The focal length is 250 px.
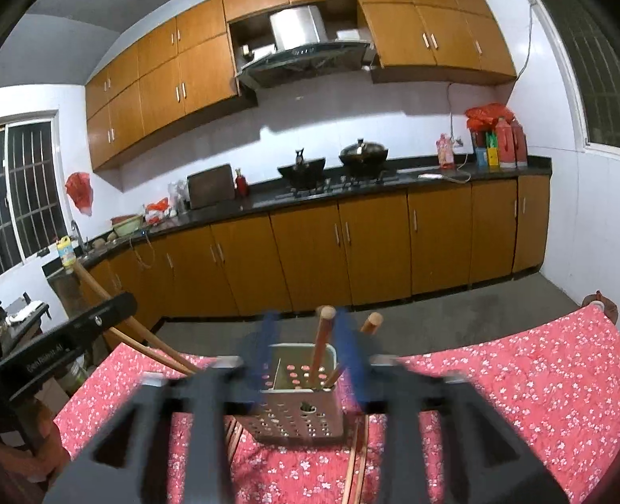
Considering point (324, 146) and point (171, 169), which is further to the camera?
point (171, 169)

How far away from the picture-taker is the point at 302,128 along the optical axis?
1.645m

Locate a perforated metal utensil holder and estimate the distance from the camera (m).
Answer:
[298,396], 0.197 m

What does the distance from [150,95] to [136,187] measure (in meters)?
0.998

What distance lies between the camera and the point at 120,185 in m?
1.923

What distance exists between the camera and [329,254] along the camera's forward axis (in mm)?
1374

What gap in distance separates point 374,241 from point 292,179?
619 mm

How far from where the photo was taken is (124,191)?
1962 millimetres

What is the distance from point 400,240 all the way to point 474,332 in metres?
0.673

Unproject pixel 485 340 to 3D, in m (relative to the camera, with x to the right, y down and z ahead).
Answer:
(0.911, 0.454, 0.980)

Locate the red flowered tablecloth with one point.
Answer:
(506,392)

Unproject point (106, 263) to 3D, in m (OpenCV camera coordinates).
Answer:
(-1.360, 0.078, 1.239)

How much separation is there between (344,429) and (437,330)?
1129mm

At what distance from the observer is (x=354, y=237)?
1.324 m

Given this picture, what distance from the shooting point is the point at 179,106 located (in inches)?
51.37

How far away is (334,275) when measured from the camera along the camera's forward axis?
142.2cm

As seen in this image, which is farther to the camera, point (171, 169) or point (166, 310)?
point (171, 169)

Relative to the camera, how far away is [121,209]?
194.0cm
